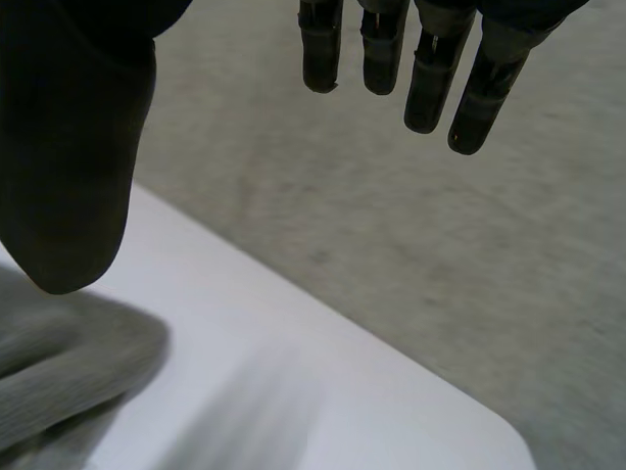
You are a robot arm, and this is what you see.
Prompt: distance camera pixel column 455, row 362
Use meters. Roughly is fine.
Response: 0.68

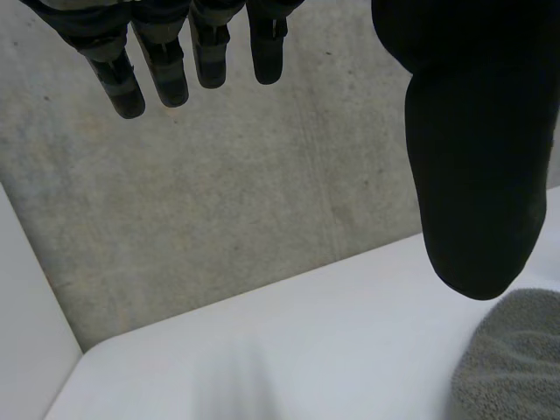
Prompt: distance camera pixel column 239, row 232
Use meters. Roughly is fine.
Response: 0.71

